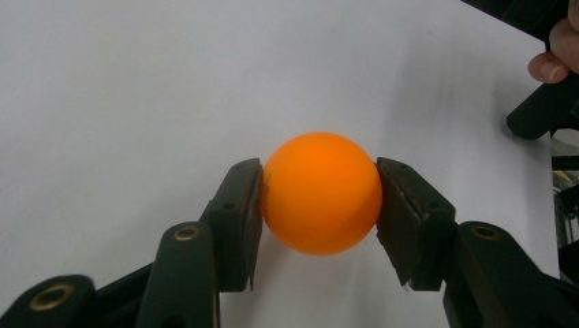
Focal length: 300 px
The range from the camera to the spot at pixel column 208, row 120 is 15.7 centimetres.
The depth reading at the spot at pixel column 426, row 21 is 27.2 centimetres.
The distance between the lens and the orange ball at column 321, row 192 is 7.3 centimetres.
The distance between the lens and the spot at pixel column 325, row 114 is 18.0 centimetres.
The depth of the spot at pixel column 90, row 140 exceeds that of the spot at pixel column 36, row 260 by 2.8 centimetres.
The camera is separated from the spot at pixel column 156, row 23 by 18.5 centimetres.
